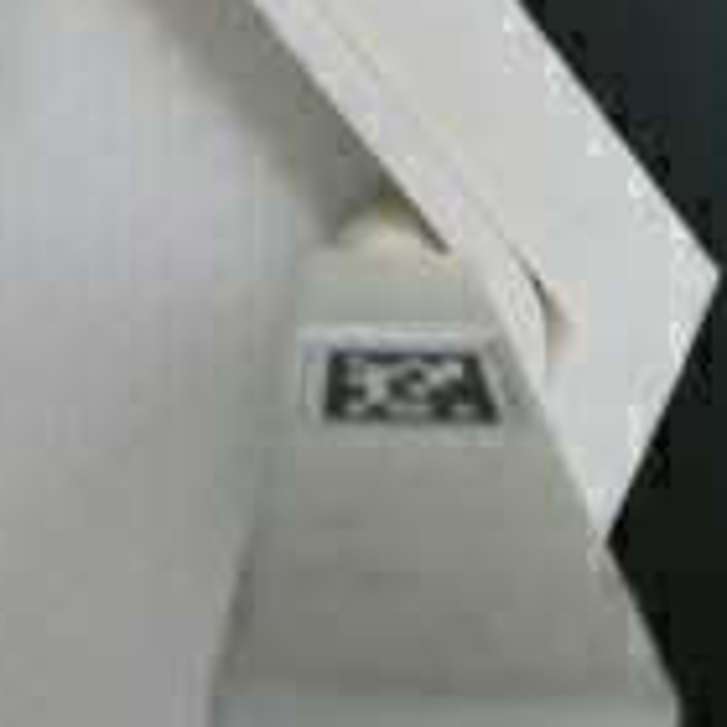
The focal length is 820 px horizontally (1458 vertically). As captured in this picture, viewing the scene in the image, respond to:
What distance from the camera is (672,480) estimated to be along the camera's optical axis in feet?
0.637

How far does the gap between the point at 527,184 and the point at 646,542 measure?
6.9 cm

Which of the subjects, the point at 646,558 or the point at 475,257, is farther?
the point at 646,558

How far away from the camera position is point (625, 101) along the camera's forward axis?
0.600 ft

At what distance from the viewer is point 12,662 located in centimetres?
19.3

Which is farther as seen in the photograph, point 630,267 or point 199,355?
point 199,355

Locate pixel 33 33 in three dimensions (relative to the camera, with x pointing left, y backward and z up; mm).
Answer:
(68, -175, 38)

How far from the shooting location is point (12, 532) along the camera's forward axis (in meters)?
0.189

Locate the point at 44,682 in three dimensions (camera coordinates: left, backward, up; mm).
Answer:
(75, -194, -42)

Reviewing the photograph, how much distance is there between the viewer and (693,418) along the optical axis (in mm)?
192

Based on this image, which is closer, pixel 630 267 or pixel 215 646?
pixel 630 267

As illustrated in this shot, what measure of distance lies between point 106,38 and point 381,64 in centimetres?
6.2

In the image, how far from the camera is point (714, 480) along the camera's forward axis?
194 mm

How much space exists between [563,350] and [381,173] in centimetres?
4.6

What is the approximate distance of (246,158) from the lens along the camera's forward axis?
180 millimetres

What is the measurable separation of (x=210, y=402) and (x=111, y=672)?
0.045 m

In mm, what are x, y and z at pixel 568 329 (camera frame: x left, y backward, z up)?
(-41, -162, 4)

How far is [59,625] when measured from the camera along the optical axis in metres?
0.192

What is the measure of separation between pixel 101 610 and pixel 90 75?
0.068 metres

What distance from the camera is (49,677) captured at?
0.194 meters
